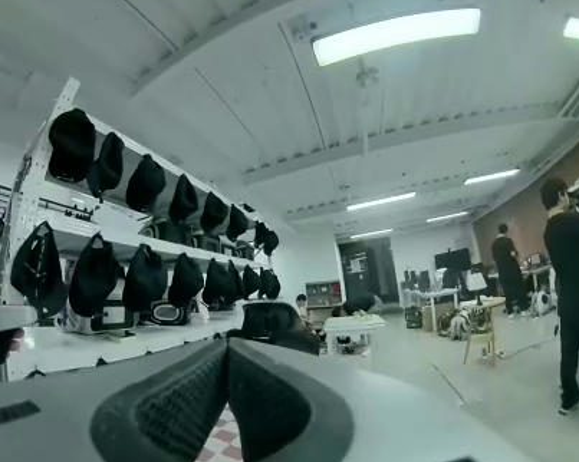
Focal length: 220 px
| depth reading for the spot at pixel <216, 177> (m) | 2.89 |
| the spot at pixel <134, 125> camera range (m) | 1.67 |
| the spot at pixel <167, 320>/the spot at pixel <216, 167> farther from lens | spot at pixel <216, 167> |
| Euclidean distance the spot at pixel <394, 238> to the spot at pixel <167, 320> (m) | 4.95 |
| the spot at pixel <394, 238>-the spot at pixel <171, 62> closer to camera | spot at pixel <171, 62> |
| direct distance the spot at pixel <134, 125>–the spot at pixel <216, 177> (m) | 1.35 |
